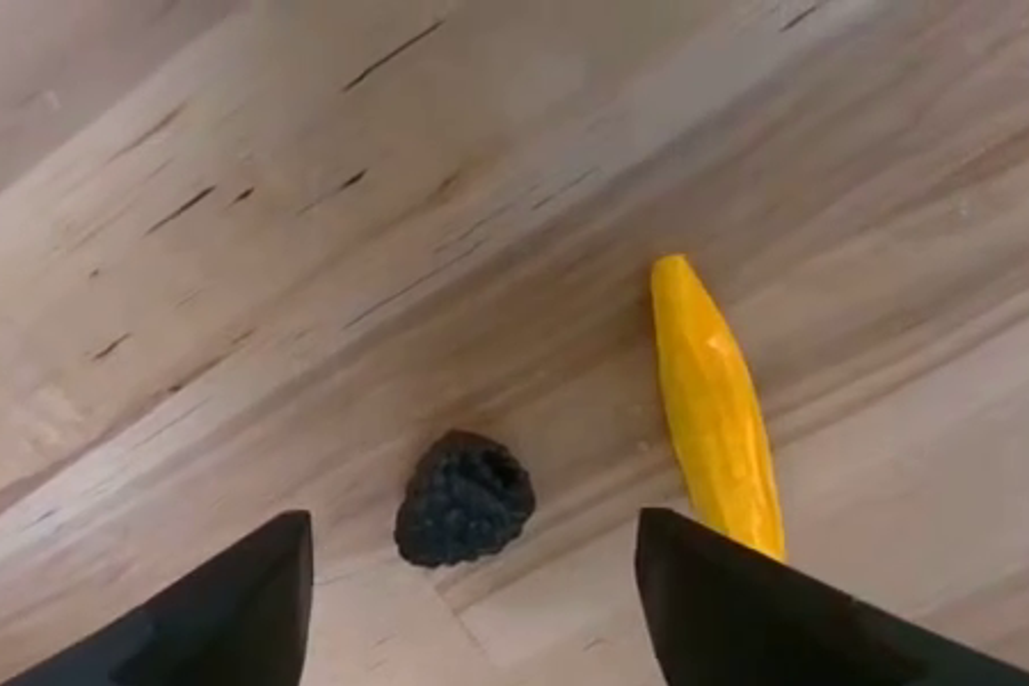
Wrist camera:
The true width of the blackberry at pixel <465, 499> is 2 centimeters.
